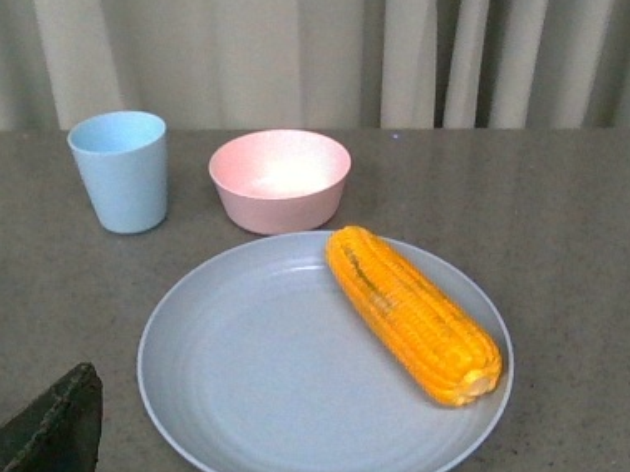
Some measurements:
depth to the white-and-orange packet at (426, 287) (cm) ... not found
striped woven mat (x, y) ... no striped woven mat visible
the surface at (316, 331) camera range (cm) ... 44.5
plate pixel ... (285, 398)
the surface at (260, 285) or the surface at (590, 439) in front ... surface at (590, 439)
